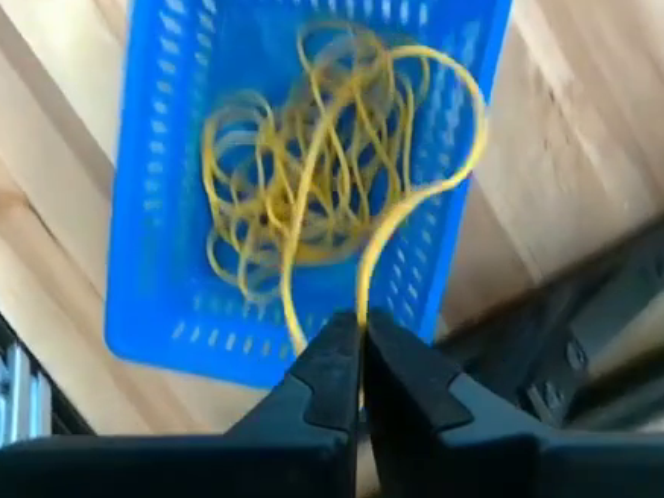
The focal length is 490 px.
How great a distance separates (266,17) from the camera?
0.199 meters

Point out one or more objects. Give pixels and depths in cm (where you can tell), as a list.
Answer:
- blue basket (164, 261): 19.5 cm
- yellow rubber band (386, 226)

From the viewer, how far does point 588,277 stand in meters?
0.201

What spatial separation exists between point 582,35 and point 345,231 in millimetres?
123

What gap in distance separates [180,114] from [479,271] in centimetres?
14.3

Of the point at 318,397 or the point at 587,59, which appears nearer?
the point at 318,397

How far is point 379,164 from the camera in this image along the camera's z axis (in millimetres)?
206

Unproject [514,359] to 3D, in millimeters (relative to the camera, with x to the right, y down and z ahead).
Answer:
(67, 40, 183)

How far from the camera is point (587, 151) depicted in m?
0.209

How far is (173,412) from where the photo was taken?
249 mm

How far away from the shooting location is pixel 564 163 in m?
0.210

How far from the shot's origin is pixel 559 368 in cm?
18.1

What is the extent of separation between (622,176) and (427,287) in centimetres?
10.8

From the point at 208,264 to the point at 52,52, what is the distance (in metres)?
0.116

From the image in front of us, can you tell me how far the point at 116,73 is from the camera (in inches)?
8.36

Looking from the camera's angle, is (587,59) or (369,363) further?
(587,59)

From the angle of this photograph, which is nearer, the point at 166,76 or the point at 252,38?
the point at 166,76

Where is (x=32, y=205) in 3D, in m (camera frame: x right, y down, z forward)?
(-0.142, -0.020, 0.228)
